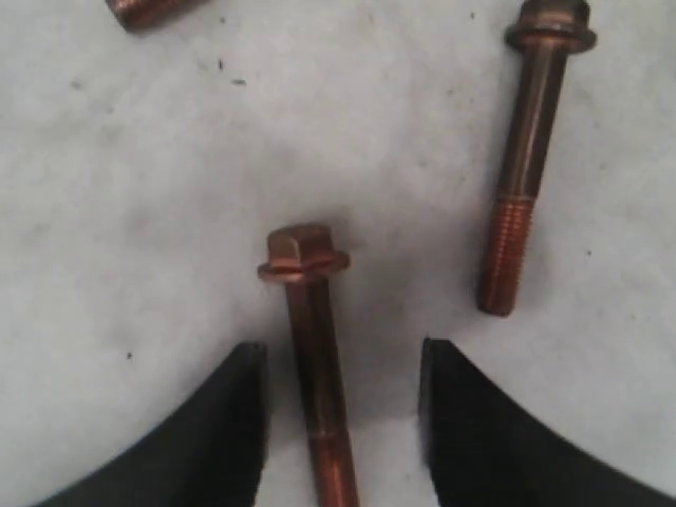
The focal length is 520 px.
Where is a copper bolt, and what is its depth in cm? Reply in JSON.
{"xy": [303, 258], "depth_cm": 11.0}
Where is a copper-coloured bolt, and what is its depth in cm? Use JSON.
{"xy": [134, 15], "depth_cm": 10.4}
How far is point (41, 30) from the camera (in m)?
0.105
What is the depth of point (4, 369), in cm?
10.9
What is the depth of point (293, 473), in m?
0.126
